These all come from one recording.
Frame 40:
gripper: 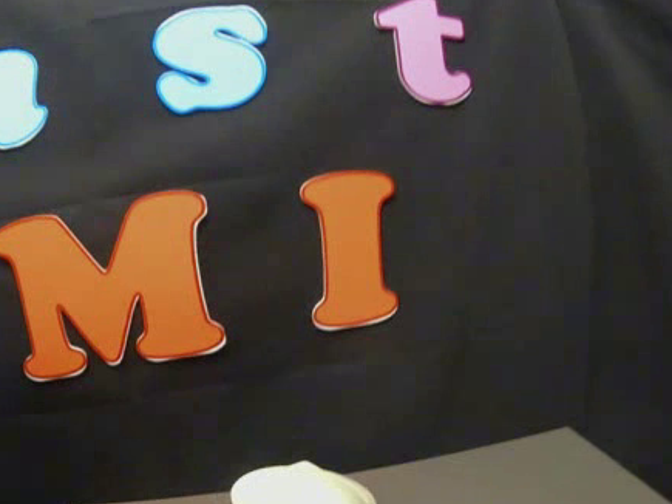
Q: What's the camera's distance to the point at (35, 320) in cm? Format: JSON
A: {"result_cm": 79.6}
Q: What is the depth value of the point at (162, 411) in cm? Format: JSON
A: {"result_cm": 87.2}
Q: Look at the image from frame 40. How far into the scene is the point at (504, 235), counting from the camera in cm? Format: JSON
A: {"result_cm": 111.4}
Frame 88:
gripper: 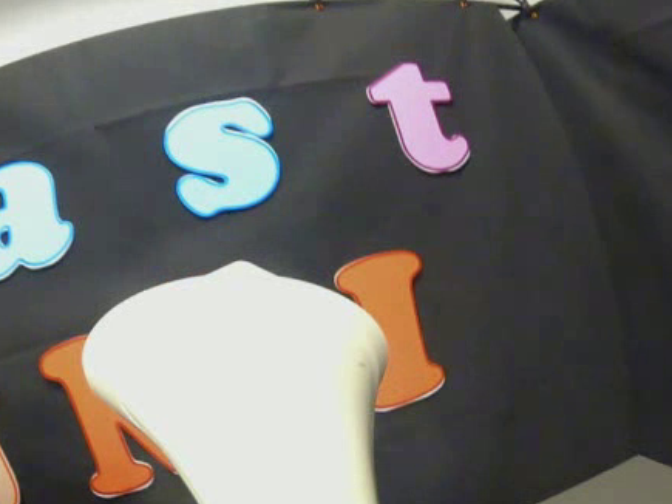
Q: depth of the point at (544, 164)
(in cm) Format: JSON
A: {"result_cm": 121.2}
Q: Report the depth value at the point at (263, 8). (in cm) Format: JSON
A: {"result_cm": 108.9}
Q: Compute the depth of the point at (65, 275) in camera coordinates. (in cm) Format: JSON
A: {"result_cm": 83.4}
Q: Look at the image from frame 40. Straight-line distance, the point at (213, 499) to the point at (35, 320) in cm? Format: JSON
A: {"result_cm": 59.2}
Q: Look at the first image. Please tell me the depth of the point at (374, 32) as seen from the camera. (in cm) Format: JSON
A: {"result_cm": 100.6}
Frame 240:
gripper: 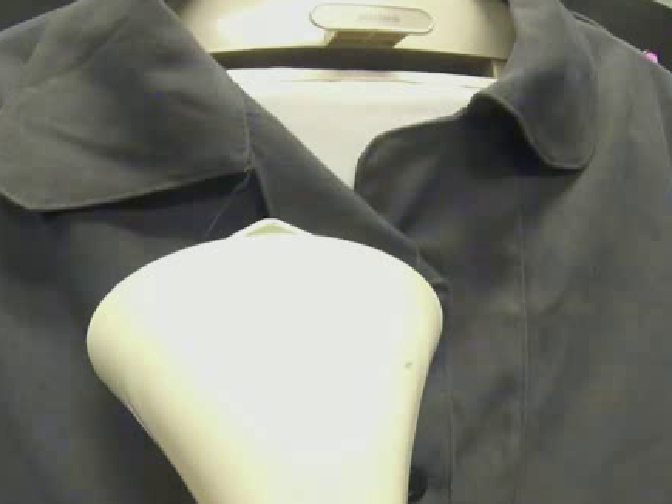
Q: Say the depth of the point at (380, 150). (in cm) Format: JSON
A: {"result_cm": 18.6}
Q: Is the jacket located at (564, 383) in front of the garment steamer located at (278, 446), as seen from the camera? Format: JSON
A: {"result": false}
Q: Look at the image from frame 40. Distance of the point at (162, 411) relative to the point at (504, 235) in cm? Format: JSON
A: {"result_cm": 84.6}
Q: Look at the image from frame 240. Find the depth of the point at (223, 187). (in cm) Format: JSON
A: {"result_cm": 17.0}
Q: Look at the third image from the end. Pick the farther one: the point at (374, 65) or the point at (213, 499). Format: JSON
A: {"result": "point at (374, 65)"}
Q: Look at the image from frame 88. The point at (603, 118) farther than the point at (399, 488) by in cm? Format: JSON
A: {"result_cm": 23.1}
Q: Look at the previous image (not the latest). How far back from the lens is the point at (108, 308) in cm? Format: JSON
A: {"result_cm": 84.4}
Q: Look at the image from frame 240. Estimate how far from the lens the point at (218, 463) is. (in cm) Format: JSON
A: {"result_cm": 10.1}
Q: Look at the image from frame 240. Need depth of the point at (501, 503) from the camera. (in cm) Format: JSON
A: {"result_cm": 17.9}
